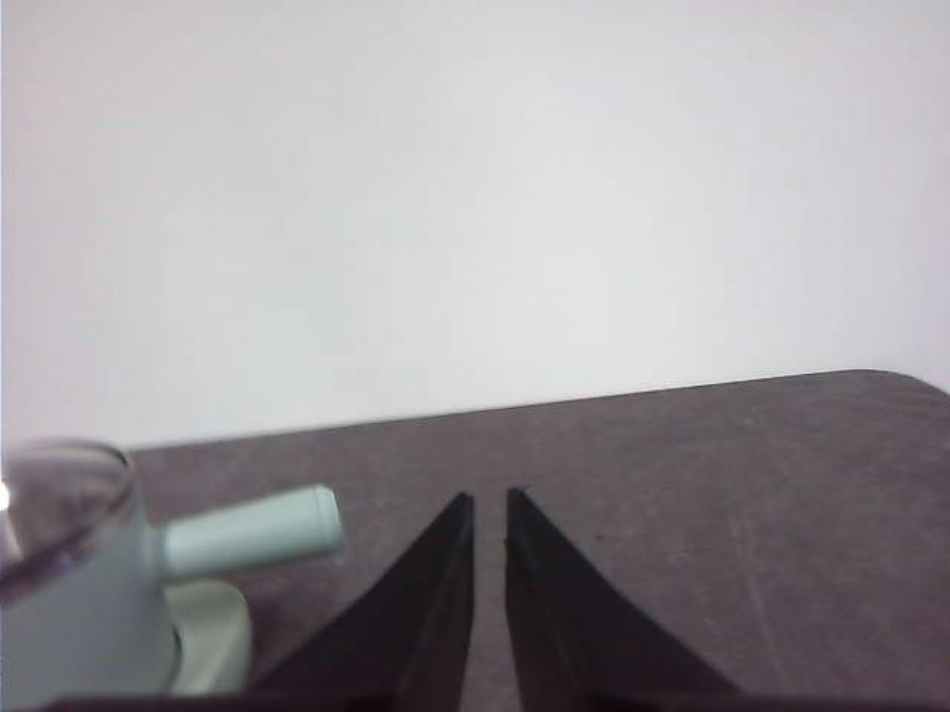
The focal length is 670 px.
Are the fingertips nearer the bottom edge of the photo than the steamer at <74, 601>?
No.

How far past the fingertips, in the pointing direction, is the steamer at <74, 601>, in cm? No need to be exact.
Around 10 centimeters to go.

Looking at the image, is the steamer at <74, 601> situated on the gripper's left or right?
Left, judging by the image.

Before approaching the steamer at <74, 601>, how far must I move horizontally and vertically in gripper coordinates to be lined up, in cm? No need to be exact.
You'd move 15 centimeters to the left and 10 centimeters down.

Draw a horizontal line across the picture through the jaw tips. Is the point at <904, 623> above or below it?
The point at <904, 623> appears below the jaw tips in the picture.

